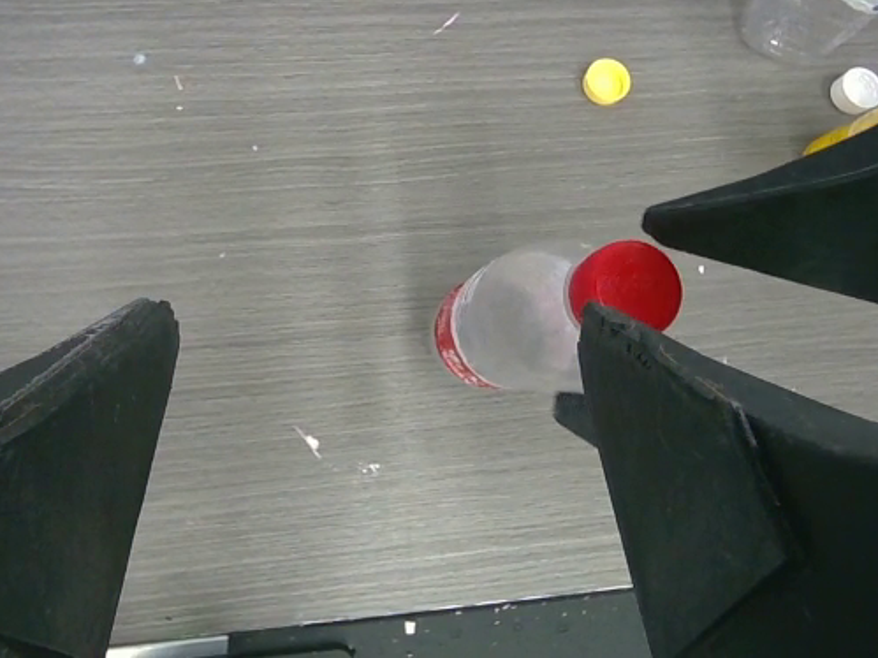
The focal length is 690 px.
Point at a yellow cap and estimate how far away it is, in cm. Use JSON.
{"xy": [607, 81], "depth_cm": 47.3}
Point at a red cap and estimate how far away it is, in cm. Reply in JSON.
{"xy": [630, 278], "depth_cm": 21.0}
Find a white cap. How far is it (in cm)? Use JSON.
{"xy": [857, 90], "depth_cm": 48.7}
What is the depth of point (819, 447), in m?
0.071
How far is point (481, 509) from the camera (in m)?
0.413
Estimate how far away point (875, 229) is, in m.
0.175
